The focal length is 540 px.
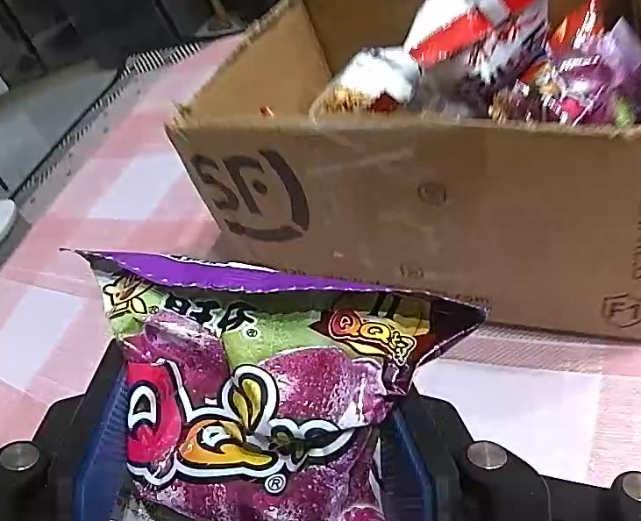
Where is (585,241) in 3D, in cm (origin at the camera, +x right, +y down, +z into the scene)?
(9.5, -0.5, 17.6)

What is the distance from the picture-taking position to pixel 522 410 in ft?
0.703

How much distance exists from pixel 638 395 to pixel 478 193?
0.116 metres

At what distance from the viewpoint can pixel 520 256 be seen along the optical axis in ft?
0.644

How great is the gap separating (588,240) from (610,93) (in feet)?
0.212

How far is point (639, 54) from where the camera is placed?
0.187m

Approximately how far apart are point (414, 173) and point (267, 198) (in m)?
0.075

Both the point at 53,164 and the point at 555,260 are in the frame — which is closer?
the point at 555,260

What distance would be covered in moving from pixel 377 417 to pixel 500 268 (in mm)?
125

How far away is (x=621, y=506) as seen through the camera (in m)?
0.070

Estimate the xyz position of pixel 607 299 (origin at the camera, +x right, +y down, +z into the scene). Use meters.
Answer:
(0.116, 0.017, 0.195)

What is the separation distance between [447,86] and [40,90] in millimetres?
3428

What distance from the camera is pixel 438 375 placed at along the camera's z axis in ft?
0.790

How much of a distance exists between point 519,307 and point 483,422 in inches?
2.00

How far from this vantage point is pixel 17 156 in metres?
2.373

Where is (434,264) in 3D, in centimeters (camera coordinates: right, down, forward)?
(4.8, 0.2, 22.2)

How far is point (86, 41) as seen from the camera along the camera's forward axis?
2.563m

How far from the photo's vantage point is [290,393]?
0.335 ft

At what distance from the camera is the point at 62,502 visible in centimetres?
6.8

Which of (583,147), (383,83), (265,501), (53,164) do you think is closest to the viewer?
(265,501)

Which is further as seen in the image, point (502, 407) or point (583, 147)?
point (502, 407)

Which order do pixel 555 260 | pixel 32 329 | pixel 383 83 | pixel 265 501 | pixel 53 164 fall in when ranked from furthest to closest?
pixel 53 164, pixel 32 329, pixel 383 83, pixel 555 260, pixel 265 501
